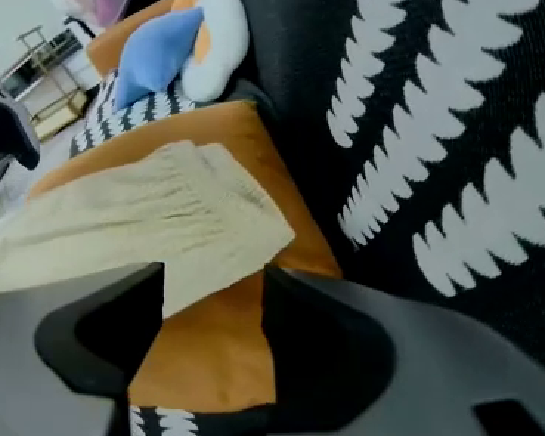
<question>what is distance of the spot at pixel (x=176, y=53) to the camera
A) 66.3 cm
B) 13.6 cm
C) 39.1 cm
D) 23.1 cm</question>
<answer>C</answer>
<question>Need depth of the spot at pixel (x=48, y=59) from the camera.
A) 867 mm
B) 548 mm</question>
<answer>A</answer>
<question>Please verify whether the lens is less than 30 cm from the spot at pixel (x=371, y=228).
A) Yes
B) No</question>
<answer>A</answer>
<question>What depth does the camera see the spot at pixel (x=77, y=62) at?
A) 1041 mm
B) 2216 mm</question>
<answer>A</answer>
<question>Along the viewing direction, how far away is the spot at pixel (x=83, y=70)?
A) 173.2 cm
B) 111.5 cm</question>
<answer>B</answer>
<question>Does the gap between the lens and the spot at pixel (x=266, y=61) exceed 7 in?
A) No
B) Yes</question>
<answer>B</answer>
